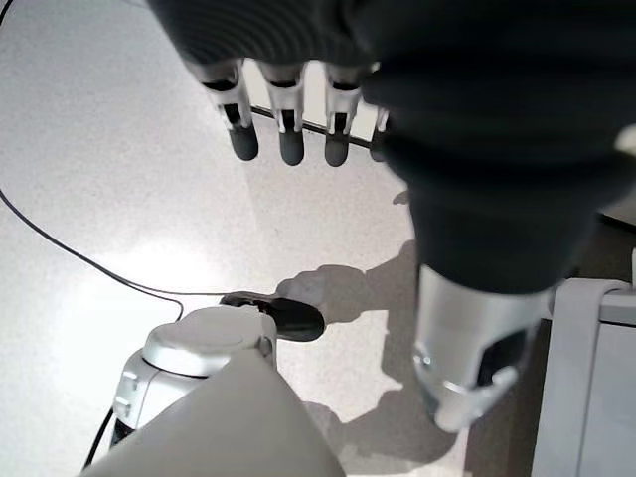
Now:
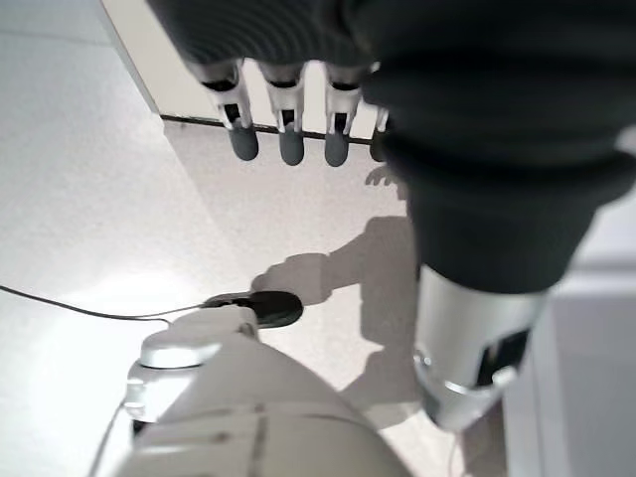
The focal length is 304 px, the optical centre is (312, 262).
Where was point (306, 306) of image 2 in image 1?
[328, 325]
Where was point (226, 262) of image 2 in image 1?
[257, 259]
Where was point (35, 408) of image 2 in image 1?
[45, 359]
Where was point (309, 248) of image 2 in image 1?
[345, 264]
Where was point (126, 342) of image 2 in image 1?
[143, 316]
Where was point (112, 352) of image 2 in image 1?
[128, 322]
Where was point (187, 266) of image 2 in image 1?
[219, 255]
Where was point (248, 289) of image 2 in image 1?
[273, 292]
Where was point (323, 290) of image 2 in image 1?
[348, 310]
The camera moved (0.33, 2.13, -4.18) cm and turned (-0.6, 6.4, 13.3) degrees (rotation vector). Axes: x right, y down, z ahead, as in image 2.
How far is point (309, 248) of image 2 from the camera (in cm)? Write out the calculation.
In image 1: (345, 264)
Lens distortion: small
Without the rotation = (345, 264) rotated by (0.6, -6.4, -13.3) degrees = (310, 257)
Shift in y = 257 − 248 = 9 px, too small to triangulate
Estimated depth ≈ 68.6 cm
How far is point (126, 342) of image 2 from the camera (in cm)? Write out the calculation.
In image 1: (143, 316)
Lens distortion: small
Without the rotation = (143, 316) rotated by (0.6, -6.4, -13.3) degrees = (115, 360)
Shift in y = 360 − 342 = 18 px
Pixels from centre = 360 − 262 = 98 px
Depth = (focal length × move down − pixels from centre × move ahead) / shift = (304 × 2.13 − 98 × (-4.18)) / 18 = (647.52 − (-409.64)) / 18 = 1057.16 / 18 = 58.7 cm
